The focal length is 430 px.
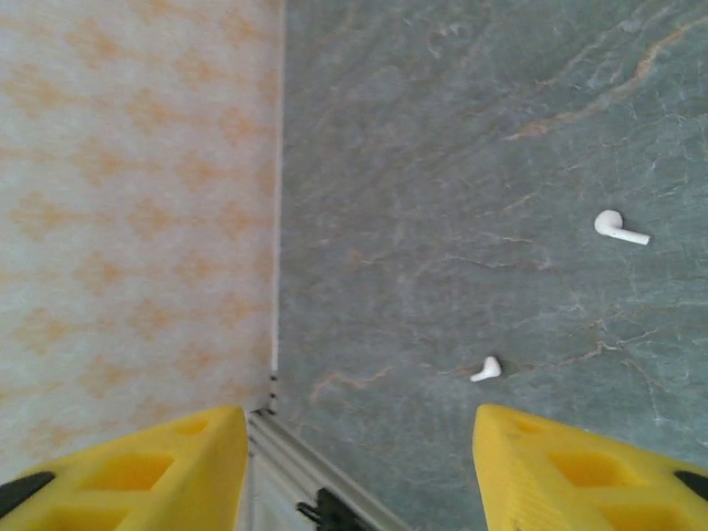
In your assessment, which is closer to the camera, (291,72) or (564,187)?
(564,187)

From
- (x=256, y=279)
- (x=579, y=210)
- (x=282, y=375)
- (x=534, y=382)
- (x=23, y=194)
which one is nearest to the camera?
(x=579, y=210)

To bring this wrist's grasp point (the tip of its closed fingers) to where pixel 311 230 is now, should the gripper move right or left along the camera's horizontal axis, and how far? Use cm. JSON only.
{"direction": "left", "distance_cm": 6.1}

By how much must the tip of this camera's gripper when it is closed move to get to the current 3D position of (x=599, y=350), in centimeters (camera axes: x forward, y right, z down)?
(20.0, 16.4, 2.5)

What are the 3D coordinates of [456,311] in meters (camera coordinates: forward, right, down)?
(0.386, 0.087, 0.044)

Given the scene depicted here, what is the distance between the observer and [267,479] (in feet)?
2.265

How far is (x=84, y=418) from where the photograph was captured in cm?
57.4

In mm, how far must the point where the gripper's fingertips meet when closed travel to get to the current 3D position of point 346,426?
459

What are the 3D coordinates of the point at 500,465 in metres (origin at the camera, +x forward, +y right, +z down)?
(0.077, 0.026, 0.037)

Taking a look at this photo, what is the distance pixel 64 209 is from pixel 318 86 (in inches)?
13.75

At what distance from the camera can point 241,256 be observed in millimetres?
688

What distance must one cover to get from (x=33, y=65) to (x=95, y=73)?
2.43 inches

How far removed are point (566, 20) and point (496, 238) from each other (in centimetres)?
16.2

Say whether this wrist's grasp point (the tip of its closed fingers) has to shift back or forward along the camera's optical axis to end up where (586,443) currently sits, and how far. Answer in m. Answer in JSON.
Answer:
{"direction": "back", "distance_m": 0.021}

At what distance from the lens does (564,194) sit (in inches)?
12.08

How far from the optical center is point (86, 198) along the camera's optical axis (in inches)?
21.45

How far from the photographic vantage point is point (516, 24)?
1.079 feet

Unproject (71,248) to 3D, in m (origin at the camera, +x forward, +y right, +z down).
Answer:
(0.541, -0.362, -0.017)

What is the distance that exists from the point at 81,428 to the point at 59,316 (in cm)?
15.7

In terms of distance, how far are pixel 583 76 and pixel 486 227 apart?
5.01 inches

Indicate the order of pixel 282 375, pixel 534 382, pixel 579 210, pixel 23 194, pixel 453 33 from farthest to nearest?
pixel 282 375 → pixel 23 194 → pixel 453 33 → pixel 534 382 → pixel 579 210

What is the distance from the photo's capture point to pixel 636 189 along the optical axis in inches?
10.69

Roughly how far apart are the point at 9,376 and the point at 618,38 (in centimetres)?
69.7

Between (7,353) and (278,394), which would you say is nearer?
(7,353)

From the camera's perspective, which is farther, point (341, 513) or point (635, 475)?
point (341, 513)

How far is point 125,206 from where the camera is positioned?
0.574 m

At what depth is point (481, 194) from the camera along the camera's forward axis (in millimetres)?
360
